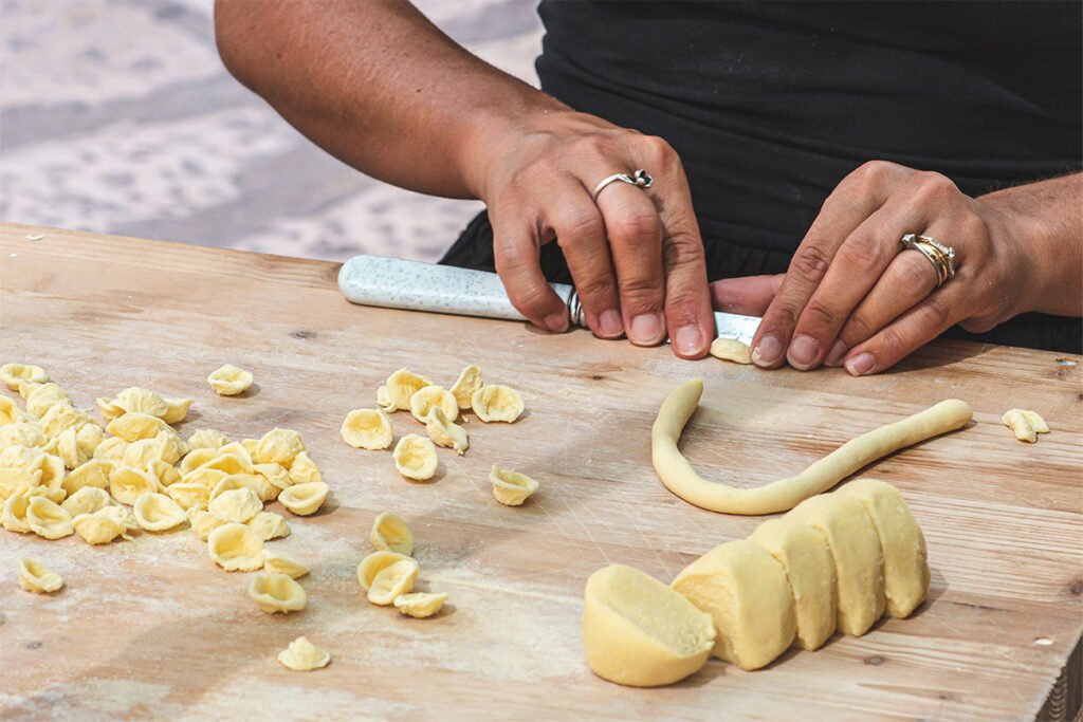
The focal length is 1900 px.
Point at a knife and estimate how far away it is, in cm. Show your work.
Position in the image: (469, 291)
Edges: (340, 275), (755, 330)
Apparent size = √((755 − 340)² + (330 − 275)²) = 419 px
Actual size ≈ 16.0 cm
Depth = focal length × actual size / apparent size = 1900 × 16.0 / 419 = 72.6 cm
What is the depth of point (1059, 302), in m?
0.75
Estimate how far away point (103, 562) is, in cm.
56.7
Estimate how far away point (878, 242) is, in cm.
67.9
